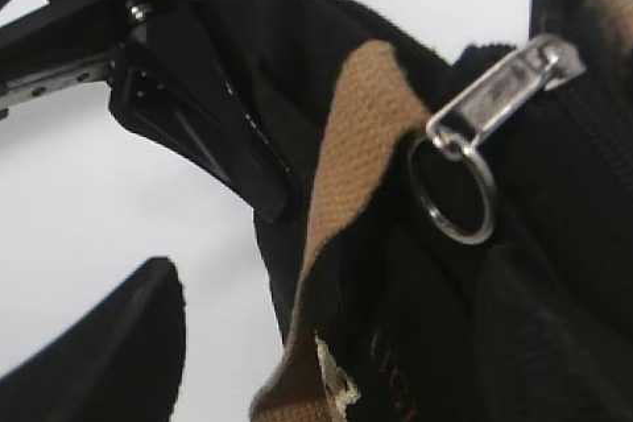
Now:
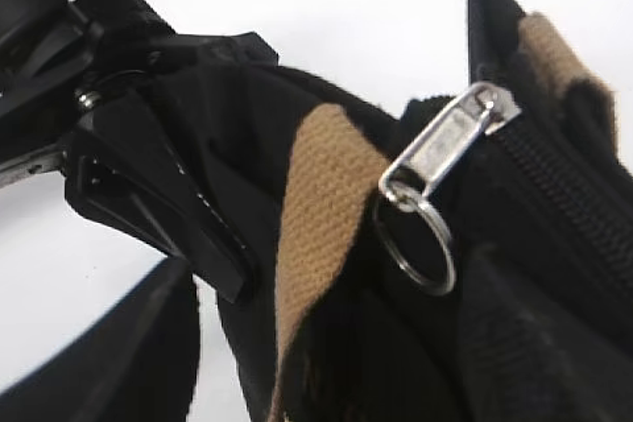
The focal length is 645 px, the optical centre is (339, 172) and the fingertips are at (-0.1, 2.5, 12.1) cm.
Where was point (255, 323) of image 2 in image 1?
[290, 244]
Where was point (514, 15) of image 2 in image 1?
out of view
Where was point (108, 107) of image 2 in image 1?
[160, 21]
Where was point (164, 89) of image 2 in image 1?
[215, 6]
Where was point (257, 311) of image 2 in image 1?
[294, 233]
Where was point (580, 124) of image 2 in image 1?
out of view
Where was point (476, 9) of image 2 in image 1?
out of view
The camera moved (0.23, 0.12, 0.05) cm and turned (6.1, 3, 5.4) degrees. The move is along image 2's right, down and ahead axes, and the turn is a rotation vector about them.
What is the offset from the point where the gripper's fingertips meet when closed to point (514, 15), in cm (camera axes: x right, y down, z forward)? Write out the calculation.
Same point in image 1: out of view, so can't triangulate
Depth by eye ≈ 13.4 cm
Right of the camera = (x - centre x) · depth / focal length = (514 - 339) · 13.4 / 645 = 3.6 cm
Down from the camera = (y - centre y) · depth / focal length = (15 - 172) · 13.4 / 645 = -3.3 cm
From the fingertips = (right, down, depth) - fingertips = (3.6, -3.3, 13.4) - (-0.1, 2.5, 12.1) = (3.7, -5.8, 1.3) cm
Between the fingers? no
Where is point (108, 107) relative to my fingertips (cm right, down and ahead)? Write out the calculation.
Same point in image 1: (160, 21)
Lens distortion: small
With the camera's turn undone = (160, 21) rotated by (-6.1, -3, -5.4) degrees = (116, 109)
Parallax in x = 116 - 108 = 8 px, too small to triangulate
Depth by eye ≈ 19.5 cm
Right of the camera = (x - centre x) · depth / focal length = (108 - 339) · 19.5 / 645 = -7.0 cm
Down from the camera = (y - centre y) · depth / focal length = (107 - 172) · 19.5 / 645 = -2.0 cm
From the fingertips = (right, down, depth) - fingertips = (-7.0, -2.0, 19.5) - (-0.1, 2.5, 12.1) = (-6.9, -4.5, 7.4) cm
Between the fingers? no
